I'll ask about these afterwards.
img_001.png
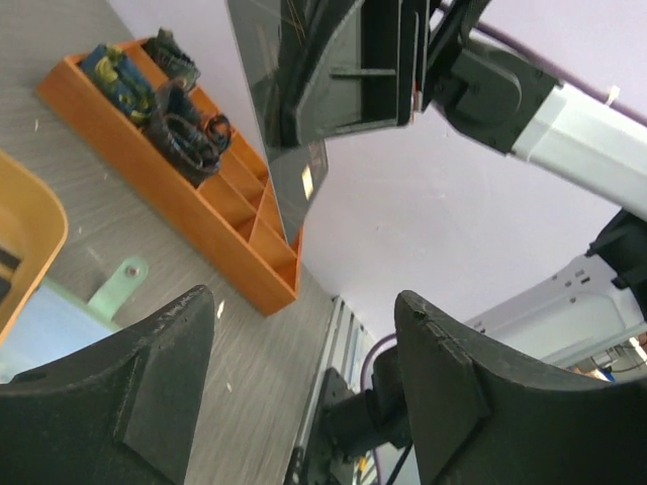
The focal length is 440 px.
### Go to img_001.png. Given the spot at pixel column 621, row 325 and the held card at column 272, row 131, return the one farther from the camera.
the spot at pixel column 621, row 325

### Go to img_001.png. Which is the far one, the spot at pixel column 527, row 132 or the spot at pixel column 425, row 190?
the spot at pixel column 425, row 190

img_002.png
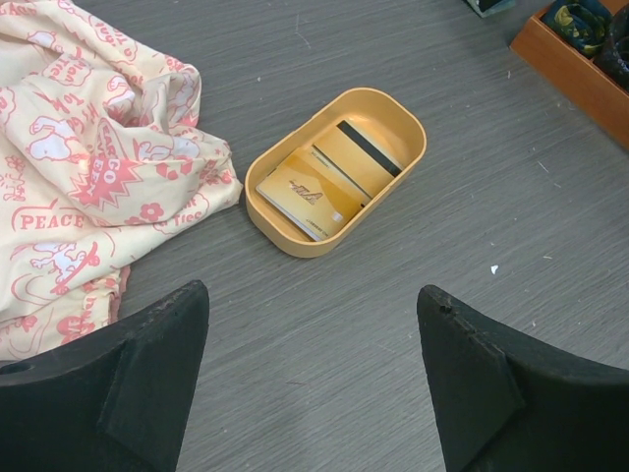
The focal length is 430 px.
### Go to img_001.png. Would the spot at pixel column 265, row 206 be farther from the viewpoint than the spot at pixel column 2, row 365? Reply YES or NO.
YES

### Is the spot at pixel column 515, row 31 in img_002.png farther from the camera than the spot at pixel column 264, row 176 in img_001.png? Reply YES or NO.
NO

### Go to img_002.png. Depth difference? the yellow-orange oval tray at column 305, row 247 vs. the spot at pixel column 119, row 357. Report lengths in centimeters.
28.0 centimetres

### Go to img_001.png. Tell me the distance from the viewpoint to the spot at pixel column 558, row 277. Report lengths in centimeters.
42.0 centimetres

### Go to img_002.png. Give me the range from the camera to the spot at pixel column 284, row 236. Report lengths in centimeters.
35.5 centimetres

